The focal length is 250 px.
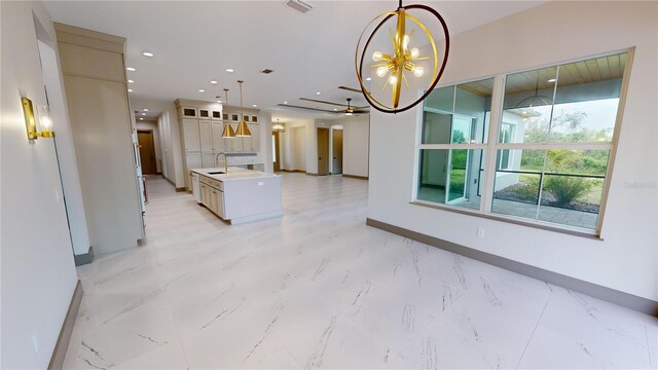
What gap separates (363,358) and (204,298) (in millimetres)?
1587

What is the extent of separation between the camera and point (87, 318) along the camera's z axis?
6.91 feet

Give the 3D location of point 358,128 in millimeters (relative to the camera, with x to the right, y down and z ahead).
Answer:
(1265, -2419, 10680)

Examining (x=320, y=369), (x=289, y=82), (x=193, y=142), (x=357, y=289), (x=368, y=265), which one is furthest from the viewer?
(x=193, y=142)

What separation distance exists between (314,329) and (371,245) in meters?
1.84

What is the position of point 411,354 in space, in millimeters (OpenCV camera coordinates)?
(579, 1184, 1731)

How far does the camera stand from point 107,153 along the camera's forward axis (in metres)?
3.23

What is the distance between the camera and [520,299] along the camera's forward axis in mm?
2344

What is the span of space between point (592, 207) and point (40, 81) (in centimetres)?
542

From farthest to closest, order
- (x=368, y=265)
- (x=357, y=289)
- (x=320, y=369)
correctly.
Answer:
(x=368, y=265) > (x=357, y=289) > (x=320, y=369)

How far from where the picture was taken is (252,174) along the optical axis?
16.9ft

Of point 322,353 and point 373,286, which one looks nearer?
point 322,353

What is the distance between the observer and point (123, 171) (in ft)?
11.0

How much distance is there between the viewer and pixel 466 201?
3.52 metres

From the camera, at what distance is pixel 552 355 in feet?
5.68

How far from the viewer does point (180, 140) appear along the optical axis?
774cm

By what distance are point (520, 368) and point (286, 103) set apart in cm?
797

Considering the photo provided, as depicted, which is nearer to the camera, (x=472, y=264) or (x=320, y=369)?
(x=320, y=369)

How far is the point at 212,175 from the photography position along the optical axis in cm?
503

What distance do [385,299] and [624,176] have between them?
2372mm

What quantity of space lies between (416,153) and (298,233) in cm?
226

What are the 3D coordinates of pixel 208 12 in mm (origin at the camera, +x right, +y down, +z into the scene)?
(-1303, -1857, 2668)
